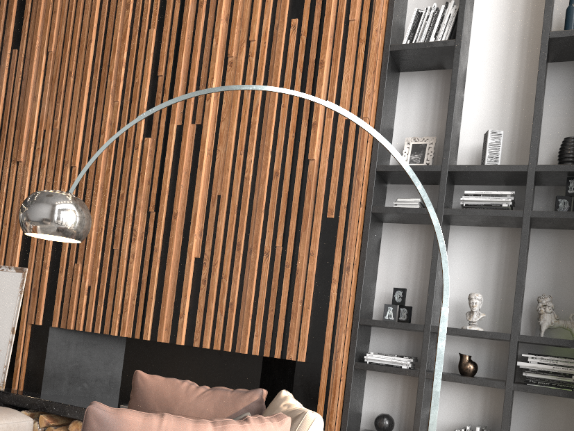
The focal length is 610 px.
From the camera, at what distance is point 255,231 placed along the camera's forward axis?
13.7 feet

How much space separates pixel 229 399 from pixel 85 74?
322 cm

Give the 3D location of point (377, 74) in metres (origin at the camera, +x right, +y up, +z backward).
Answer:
(0.60, 0.92, -4.24)

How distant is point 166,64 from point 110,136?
71 cm

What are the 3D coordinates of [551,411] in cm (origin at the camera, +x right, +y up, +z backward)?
(166, -122, -371)

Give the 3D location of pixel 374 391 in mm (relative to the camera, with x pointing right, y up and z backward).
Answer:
(615, -1226, -4142)

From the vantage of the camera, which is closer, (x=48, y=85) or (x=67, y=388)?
(x=67, y=388)

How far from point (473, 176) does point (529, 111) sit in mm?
606

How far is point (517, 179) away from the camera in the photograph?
13.0 feet

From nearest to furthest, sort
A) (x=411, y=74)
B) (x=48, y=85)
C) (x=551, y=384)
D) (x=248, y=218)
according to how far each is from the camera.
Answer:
(x=551, y=384)
(x=248, y=218)
(x=411, y=74)
(x=48, y=85)

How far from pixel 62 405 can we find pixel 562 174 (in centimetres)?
375

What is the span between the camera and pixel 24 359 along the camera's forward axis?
4.77 meters

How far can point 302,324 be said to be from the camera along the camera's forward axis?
391 cm

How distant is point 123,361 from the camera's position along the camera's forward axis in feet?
16.2

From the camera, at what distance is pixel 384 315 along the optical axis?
4045 millimetres

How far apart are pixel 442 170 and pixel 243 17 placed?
1827mm

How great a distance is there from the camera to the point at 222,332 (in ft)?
13.6

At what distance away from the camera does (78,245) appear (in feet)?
15.7

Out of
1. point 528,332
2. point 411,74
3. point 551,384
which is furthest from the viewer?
point 411,74

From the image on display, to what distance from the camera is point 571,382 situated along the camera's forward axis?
349 centimetres

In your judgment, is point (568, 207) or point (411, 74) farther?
point (411, 74)

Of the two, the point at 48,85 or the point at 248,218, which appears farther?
the point at 48,85

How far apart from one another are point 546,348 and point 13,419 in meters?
3.63
